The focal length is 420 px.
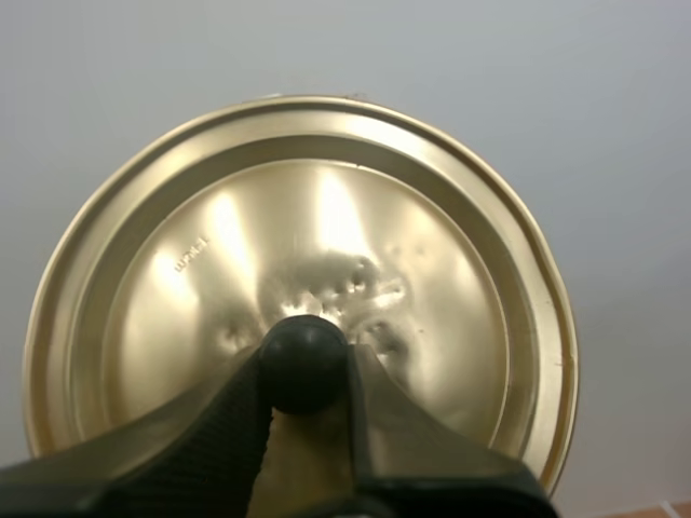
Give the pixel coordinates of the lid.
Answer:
(163,302)

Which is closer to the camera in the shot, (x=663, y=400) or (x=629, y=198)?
(x=629, y=198)

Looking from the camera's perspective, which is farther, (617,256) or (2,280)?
(617,256)

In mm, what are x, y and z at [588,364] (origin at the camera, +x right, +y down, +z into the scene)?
(262, 118, 463)

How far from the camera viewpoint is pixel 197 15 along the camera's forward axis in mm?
324

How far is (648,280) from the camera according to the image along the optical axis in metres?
0.43

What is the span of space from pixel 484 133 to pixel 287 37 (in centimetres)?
17.8

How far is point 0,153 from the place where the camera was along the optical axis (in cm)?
34.0

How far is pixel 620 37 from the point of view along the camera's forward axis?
0.35 meters

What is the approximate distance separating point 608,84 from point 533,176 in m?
0.10

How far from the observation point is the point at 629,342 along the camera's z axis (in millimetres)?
458

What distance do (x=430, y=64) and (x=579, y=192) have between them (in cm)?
18.2

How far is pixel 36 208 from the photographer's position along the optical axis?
0.34 m

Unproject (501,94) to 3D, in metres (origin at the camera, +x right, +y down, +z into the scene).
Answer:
(0.124, -0.137, 0.350)

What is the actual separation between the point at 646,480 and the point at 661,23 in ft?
1.78

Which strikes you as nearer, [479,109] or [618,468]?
[479,109]

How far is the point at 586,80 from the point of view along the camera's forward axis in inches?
13.86

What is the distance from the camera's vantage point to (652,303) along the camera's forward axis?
442 mm
